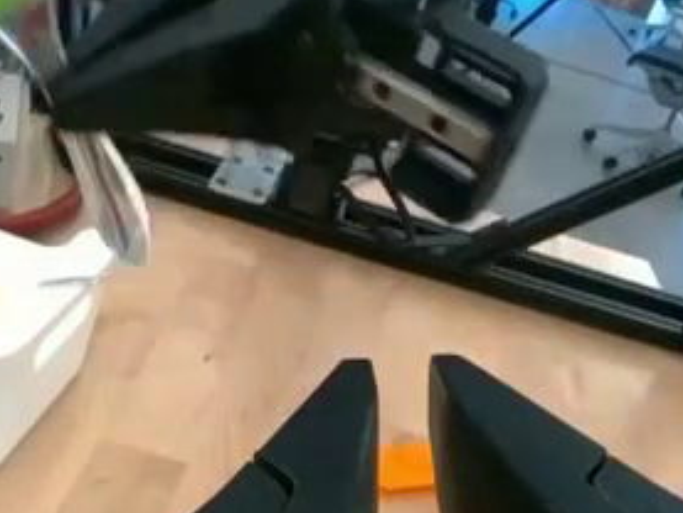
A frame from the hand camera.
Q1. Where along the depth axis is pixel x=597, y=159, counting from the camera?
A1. 3746 millimetres

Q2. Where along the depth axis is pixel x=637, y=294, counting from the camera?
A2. 721 millimetres

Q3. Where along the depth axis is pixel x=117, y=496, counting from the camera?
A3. 393 millimetres

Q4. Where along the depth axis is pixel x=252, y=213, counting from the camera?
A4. 672 millimetres

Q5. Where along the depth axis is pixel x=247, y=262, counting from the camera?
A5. 617 millimetres

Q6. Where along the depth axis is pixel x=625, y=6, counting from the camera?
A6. 4812 millimetres

